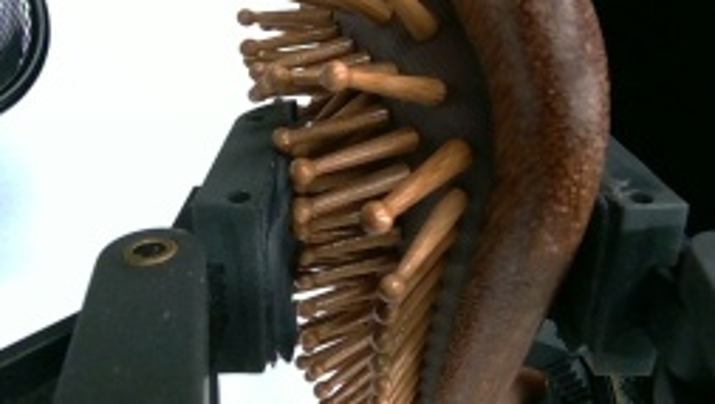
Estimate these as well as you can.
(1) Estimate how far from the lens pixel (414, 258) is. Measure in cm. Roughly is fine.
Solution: 8 cm.
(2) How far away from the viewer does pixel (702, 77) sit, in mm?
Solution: 1017 mm.
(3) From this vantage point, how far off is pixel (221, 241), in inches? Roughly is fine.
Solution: 3 in.
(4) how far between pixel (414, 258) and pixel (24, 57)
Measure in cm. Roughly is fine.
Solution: 16 cm.
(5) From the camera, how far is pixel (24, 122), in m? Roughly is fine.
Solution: 0.28 m.
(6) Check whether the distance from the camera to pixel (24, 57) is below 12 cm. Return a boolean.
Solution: False
